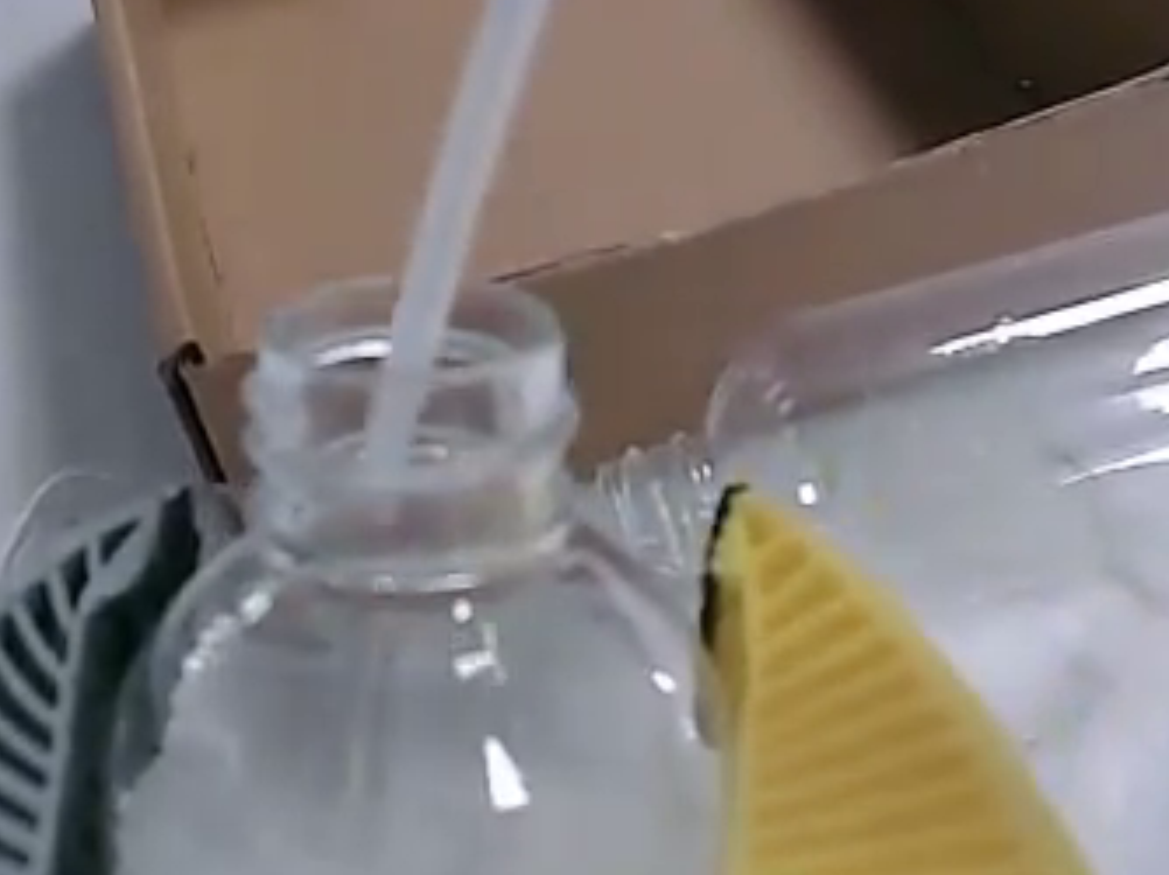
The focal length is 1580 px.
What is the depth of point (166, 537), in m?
0.119
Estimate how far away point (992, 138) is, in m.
0.212
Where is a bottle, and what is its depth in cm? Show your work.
Position in the image: (414, 782)
Edges: (126, 704), (717, 728)
Span in pixels = sqrt((717 - 126)^2 + (728 - 704)^2) = 591 px
Physical span ≈ 4.0 cm
Depth = focal length * physical span / span in pixels = 1580 * 4.0 / 591 = 10.7 cm
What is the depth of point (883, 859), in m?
0.089
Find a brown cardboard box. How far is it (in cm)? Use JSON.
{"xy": [897, 22], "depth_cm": 30.8}
